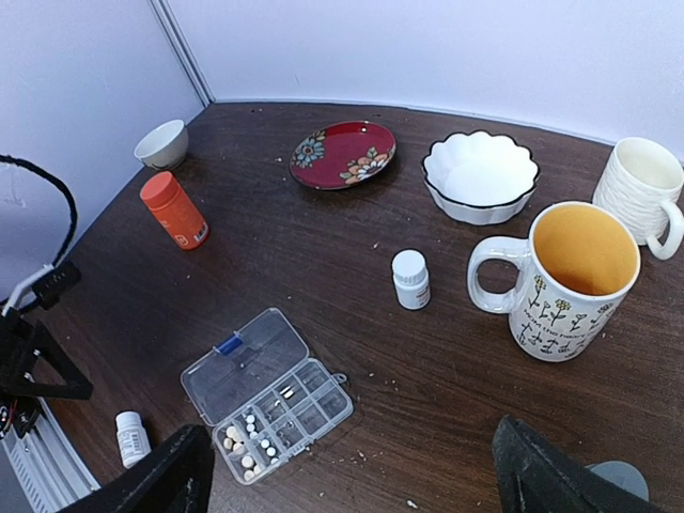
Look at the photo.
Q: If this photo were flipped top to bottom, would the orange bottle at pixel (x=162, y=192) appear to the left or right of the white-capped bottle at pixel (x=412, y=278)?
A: left
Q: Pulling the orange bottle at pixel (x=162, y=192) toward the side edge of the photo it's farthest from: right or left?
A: right
